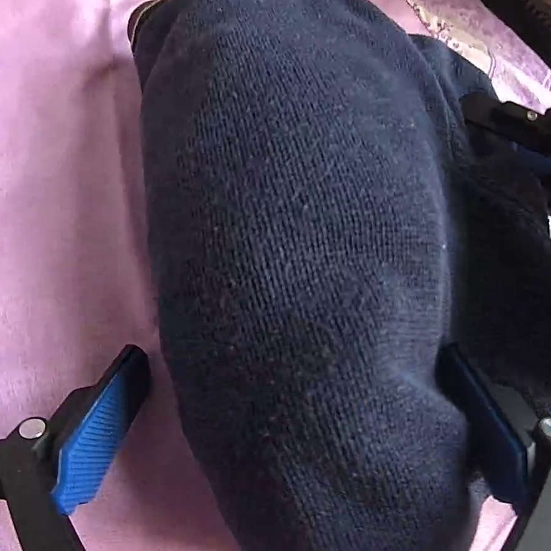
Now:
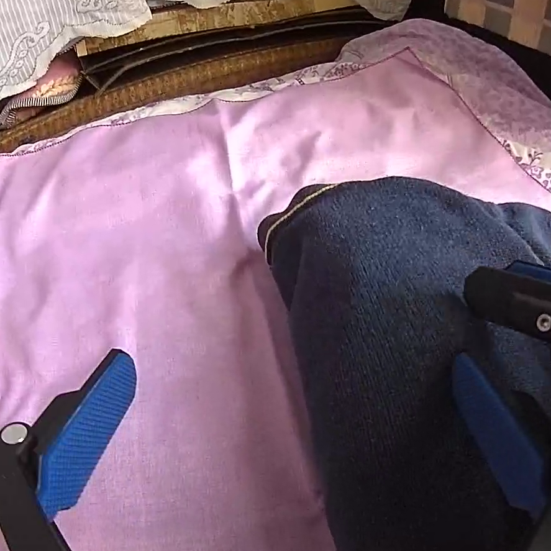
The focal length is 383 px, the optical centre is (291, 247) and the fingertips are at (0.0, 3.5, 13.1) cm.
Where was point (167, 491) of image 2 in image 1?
out of view
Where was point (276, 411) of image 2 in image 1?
[114, 222]
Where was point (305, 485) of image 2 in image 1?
[141, 311]
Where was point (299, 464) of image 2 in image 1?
[135, 284]
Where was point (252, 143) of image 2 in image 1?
out of view
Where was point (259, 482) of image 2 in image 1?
[89, 306]
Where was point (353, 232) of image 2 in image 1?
[233, 5]
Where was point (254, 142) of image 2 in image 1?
out of view
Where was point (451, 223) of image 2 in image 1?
[356, 21]
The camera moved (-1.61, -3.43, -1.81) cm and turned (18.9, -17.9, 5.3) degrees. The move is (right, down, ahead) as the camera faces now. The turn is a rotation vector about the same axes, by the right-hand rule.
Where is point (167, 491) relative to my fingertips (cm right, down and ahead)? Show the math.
In image 1: out of view, so can't triangulate
Estimated depth ≈ 13.7 cm
Right of the camera ≈ -5.5 cm
Down from the camera ≈ 10.7 cm
From the fingertips = (right, down, depth) − fingertips = (-5.5, 10.7, 13.7) − (0.0, 3.5, 13.1) = (-5.5, 7.2, 0.6) cm
If I closed now, would that point be between the fingertips? no
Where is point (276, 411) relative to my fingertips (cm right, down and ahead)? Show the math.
In image 1: (114, 222)
Lens distortion: too large to triangulate
Estimated depth ≈ 16.6 cm
Right of the camera ≈ -0.7 cm
Down from the camera ≈ 7.6 cm
From the fingertips = (right, down, depth) − fingertips = (-0.7, 7.6, 16.6) − (0.0, 3.5, 13.1) = (-0.7, 4.1, 3.5) cm
If I closed now, would that point be between the fingertips? no
